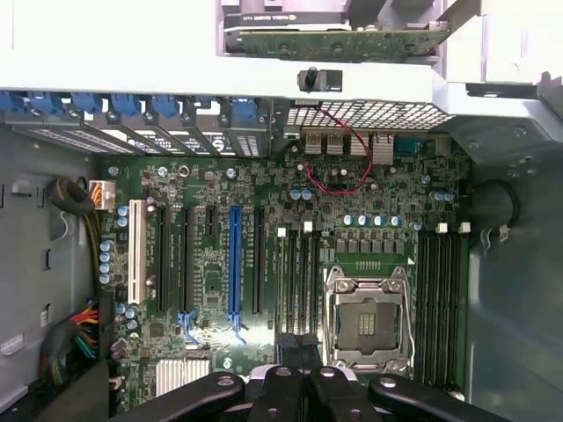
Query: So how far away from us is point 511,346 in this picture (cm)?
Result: 25.5 centimeters
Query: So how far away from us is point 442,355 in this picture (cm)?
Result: 30.6 centimeters
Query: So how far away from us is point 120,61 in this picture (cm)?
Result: 14.5 centimeters
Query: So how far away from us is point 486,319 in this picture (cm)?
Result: 28.6 centimeters
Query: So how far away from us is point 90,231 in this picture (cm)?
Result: 28.5 centimeters
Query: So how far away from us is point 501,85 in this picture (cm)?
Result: 17.0 centimeters
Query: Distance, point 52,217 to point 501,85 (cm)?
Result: 28.8 centimeters
